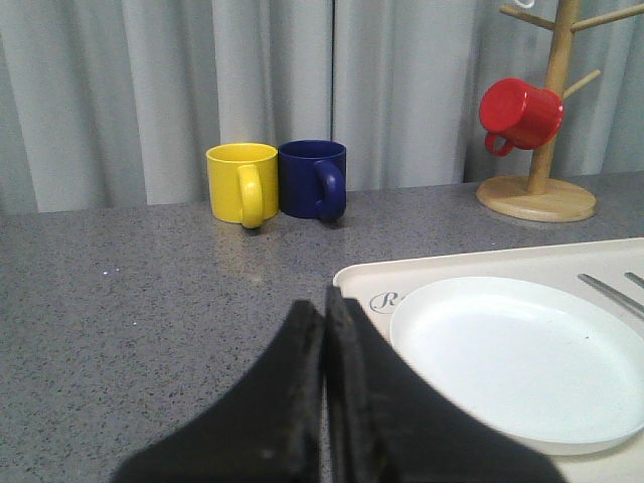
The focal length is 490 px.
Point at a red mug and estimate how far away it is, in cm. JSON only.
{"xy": [519, 113], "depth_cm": 55.3}
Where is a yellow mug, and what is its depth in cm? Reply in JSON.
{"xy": [243, 168], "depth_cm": 57.8}
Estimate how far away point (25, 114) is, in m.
0.603
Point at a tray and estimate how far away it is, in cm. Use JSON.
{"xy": [380, 284], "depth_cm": 47.7}
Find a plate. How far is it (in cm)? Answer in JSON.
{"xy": [544, 366], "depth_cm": 36.8}
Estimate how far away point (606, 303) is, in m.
0.445
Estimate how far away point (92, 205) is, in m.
0.673
